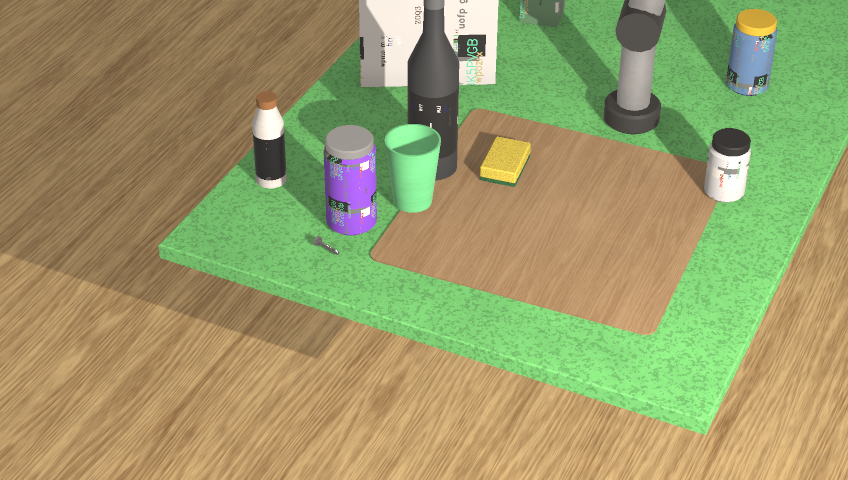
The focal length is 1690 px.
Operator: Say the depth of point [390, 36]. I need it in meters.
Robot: 2.70
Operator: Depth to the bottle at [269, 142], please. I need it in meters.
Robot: 2.49
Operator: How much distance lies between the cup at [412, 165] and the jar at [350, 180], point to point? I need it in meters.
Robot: 0.10
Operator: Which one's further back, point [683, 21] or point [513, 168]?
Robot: point [683, 21]
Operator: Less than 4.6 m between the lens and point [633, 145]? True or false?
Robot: True.
